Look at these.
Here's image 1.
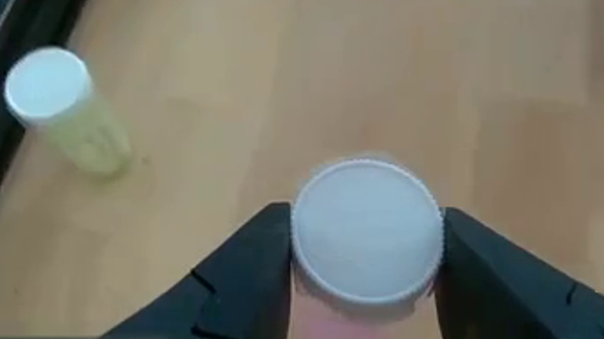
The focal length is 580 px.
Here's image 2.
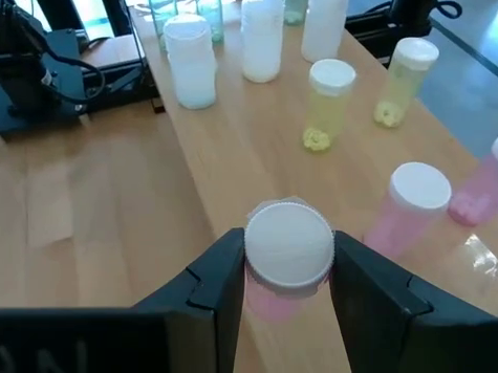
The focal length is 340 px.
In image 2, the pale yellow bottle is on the right.
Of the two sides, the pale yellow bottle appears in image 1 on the left.
